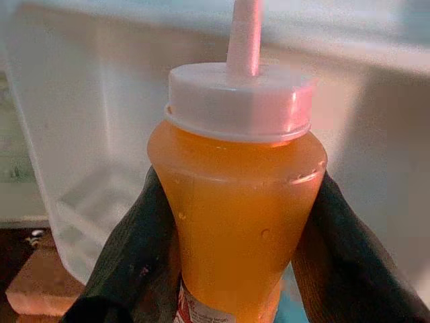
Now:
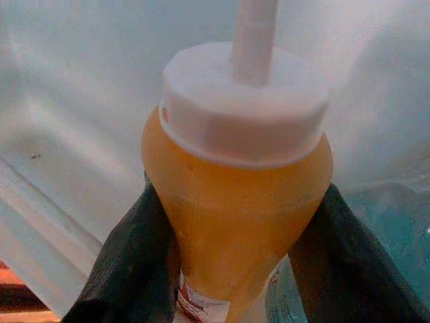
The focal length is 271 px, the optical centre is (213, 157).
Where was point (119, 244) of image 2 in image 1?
on the gripper
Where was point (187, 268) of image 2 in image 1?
on the gripper
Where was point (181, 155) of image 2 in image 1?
moved
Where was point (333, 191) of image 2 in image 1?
on the gripper
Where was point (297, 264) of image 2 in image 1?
on the gripper
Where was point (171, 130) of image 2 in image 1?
moved
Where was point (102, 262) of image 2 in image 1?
on the gripper
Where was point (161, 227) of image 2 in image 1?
on the gripper
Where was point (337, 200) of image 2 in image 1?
on the gripper
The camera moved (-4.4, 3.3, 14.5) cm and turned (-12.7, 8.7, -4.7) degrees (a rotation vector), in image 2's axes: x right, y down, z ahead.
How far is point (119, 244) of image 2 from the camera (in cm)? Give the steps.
Same point in image 1: it moves with the camera, so can't triangulate
Depth by eye ≈ 5.8 cm
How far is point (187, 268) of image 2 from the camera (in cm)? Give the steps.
Same point in image 1: it moves with the camera, so can't triangulate
Depth by eye ≈ 7.4 cm
